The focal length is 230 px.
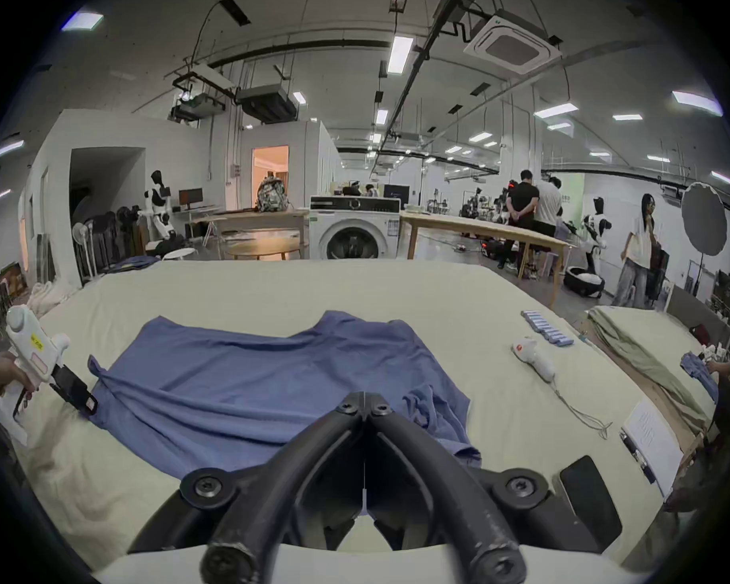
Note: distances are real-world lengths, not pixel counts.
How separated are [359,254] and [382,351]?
4.011 feet

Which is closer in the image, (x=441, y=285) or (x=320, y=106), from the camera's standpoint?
(x=441, y=285)

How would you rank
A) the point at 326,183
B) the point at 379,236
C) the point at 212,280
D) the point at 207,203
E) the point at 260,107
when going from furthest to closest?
the point at 326,183 > the point at 207,203 > the point at 260,107 > the point at 379,236 > the point at 212,280

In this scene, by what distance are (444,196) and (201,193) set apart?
7.74 meters

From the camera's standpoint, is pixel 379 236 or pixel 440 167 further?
pixel 440 167

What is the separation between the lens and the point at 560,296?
2.37 m

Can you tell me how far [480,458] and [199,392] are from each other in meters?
0.42

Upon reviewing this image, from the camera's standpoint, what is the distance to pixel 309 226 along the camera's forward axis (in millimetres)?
1419

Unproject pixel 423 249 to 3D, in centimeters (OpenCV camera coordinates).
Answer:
(118.0, -85.9, 439.0)

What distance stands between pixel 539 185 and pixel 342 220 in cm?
306.1

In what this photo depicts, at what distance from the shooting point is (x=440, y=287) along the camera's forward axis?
0.74 metres

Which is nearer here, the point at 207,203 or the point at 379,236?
the point at 379,236

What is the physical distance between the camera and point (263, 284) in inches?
27.60

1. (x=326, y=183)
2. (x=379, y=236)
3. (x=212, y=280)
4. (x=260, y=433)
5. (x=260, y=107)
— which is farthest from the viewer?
(x=326, y=183)

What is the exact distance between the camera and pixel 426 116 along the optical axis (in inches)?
287.74

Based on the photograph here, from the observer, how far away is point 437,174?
7.38 m

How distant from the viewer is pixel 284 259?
1697 mm

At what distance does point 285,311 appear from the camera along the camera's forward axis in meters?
0.54

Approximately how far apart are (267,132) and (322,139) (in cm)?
163.0

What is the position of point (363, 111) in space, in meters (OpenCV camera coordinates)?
(-0.052, -6.972, 6.980)

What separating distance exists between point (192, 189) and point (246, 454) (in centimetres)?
614.0

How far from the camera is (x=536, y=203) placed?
2396 mm

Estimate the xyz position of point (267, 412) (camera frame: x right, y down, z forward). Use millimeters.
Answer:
(-136, 168, 269)
